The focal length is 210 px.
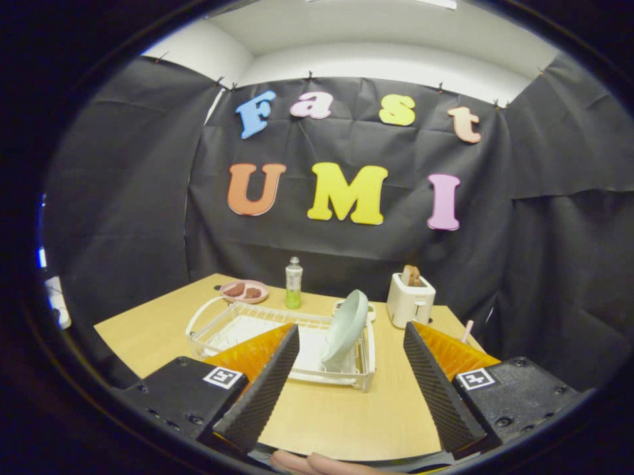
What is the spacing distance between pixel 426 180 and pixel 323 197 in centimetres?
49.3

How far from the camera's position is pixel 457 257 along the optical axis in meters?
0.86

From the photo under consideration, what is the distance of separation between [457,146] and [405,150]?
295mm

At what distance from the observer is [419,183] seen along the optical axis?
87.4 centimetres

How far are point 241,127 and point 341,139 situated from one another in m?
0.59

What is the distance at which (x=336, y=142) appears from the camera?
924 mm

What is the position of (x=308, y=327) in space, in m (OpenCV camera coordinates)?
(-0.036, 0.318, 0.606)

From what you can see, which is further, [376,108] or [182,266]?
[182,266]

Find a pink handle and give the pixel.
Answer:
(467, 330)

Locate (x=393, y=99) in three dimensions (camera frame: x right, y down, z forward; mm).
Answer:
(359, -854, 845)

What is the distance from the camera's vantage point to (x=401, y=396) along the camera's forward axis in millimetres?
290

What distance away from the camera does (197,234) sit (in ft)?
3.49

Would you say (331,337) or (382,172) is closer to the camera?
(331,337)

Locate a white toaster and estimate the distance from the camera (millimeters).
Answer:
(410, 300), 600 millimeters

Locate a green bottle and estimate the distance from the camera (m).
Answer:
(293, 284), 0.769 m

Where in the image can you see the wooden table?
[351,412]

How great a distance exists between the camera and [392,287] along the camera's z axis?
0.75 meters

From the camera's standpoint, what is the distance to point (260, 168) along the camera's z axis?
99.7cm

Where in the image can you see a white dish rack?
(222, 323)

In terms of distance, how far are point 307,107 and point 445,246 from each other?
108.5 centimetres

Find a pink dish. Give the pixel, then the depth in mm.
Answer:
(245, 290), 854 mm

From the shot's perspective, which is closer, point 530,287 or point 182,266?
point 530,287

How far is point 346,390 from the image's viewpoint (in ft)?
1.08
